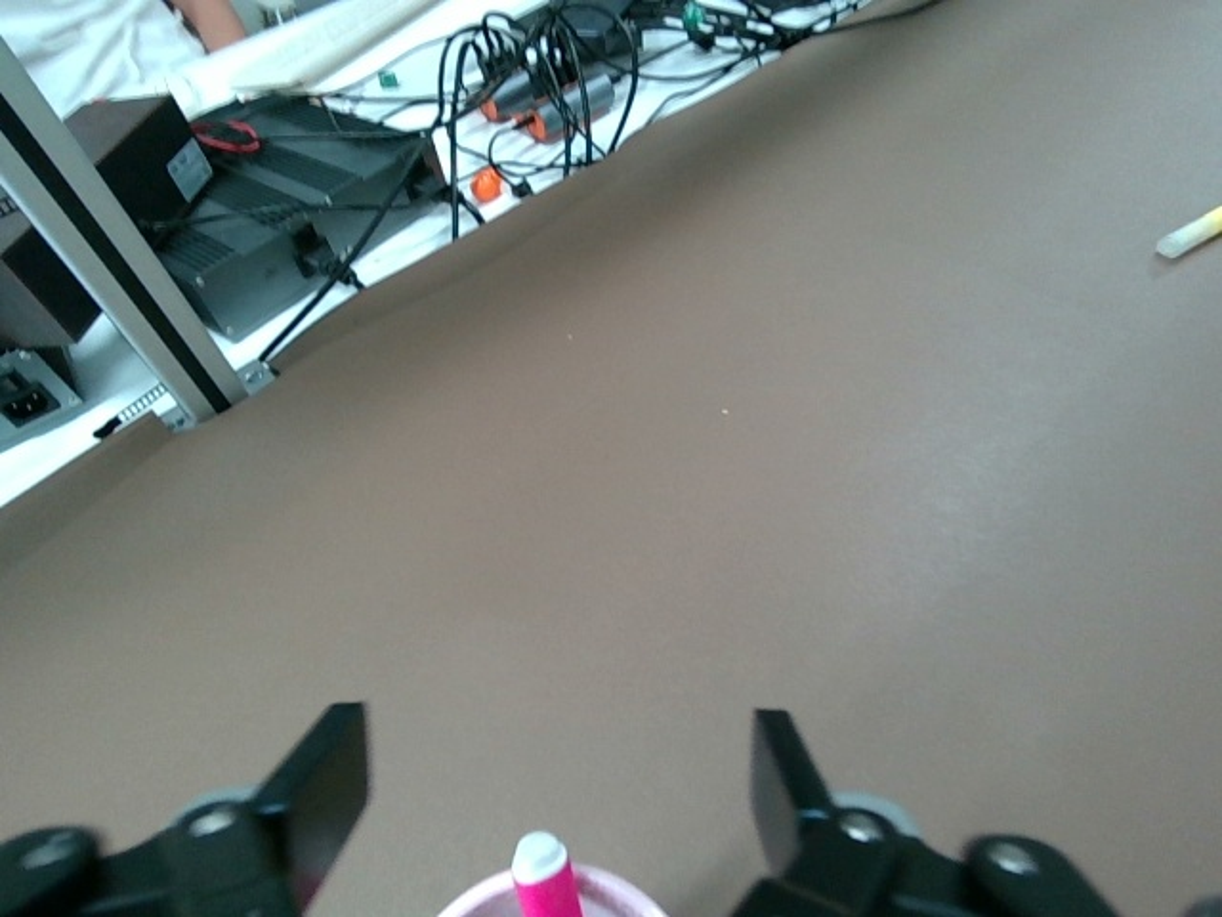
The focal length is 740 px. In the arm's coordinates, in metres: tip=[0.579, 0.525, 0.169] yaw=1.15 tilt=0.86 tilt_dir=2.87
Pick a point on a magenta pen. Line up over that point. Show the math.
Magenta pen: at (543, 879)
Where the gripper would land: (664, 897)
Error right in the picture ≈ -0.024 m
Error up in the picture ≈ -0.013 m (measured in the arm's xy plane; from this camera angle, the point appears above the landing spot)
Picture right, in the arm's axes = (cos(yaw), sin(yaw)) = (cos(1.15), sin(1.15)) = (0.408, 0.913)
Picture up, in the arm's axes = (-sin(yaw), cos(yaw)) = (-0.913, 0.408)
Move = error right × picture right + error up × picture up = -0.024 × (0.408, 0.913) + (-0.013) × (-0.913, 0.408) = (0.002, -0.027) m
Goal = tip + move = (0.579, 0.525) + (0.002, -0.027) = (0.581, 0.498) m
Distance to move = √(0.002² + (-0.027)²) = 0.027 m
Lined up already (within 0.02 m)? 0.027 ≥ 0.02, so no
